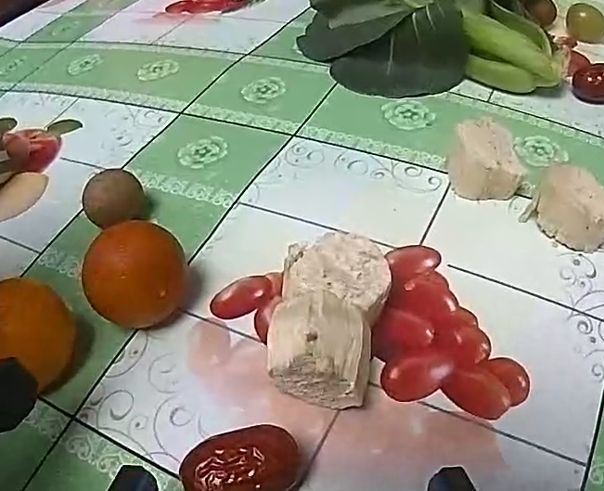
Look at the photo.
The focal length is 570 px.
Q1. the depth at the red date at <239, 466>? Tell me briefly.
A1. Its depth is about 120 millimetres.

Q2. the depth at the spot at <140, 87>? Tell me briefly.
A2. Its depth is about 280 millimetres.

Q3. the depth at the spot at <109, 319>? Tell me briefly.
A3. Its depth is about 160 millimetres.

